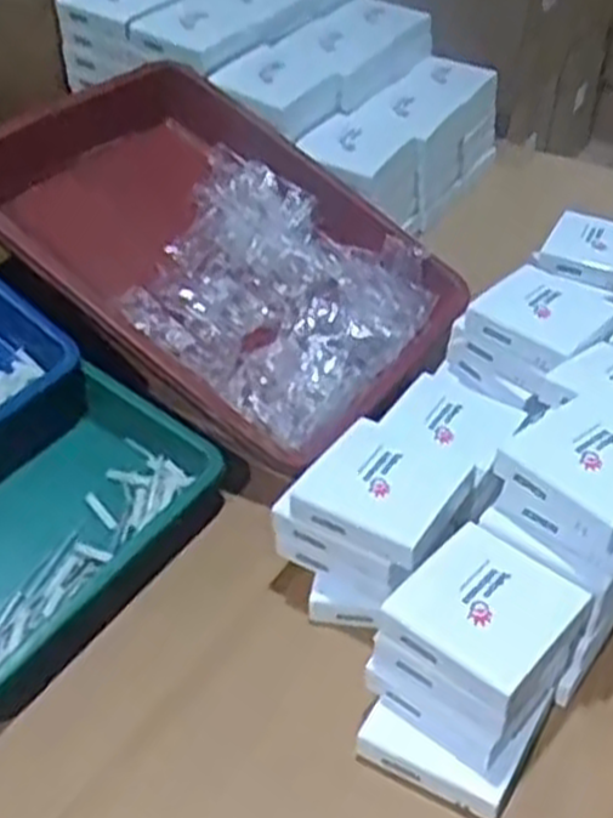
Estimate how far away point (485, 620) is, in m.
0.509
